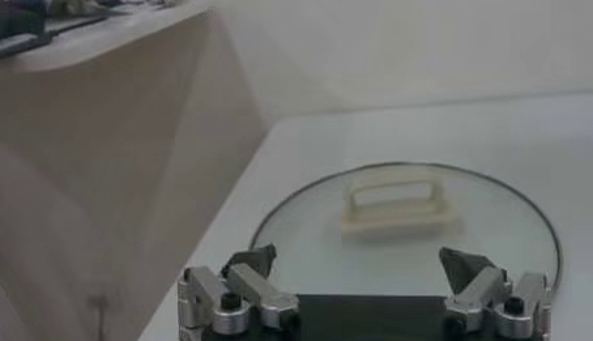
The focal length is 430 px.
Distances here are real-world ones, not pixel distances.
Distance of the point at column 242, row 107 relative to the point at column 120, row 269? approx. 50.7 centimetres
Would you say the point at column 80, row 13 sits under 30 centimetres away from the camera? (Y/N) N
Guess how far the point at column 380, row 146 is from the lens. approx. 57.8 centimetres
